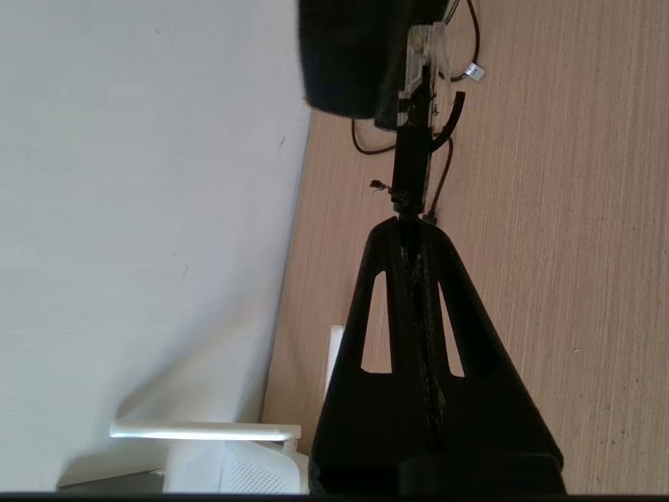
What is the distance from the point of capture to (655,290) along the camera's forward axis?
262 mm

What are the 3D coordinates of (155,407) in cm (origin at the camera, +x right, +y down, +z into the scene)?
(-16.2, 14.4, 43.6)

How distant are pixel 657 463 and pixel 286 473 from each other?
0.29 metres

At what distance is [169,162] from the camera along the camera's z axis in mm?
440

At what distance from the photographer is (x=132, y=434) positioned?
41.1cm

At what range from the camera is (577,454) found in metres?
0.28

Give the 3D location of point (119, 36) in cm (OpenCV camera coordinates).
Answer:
(-18.3, -18.5, 41.2)

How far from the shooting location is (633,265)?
27.2 centimetres

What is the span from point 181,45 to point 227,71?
4.8cm

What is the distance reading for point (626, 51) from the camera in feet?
0.98

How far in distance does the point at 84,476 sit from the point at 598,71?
514 mm

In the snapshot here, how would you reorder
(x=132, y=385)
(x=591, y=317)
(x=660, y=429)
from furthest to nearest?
(x=132, y=385), (x=591, y=317), (x=660, y=429)

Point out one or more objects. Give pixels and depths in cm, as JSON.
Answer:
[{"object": "router", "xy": [225, 454], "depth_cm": 47.4}]

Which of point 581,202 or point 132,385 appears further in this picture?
point 132,385

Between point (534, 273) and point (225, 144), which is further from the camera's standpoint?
point (225, 144)

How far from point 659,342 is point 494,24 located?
0.922ft

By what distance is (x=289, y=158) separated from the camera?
522 millimetres

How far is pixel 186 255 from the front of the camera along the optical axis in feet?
1.48
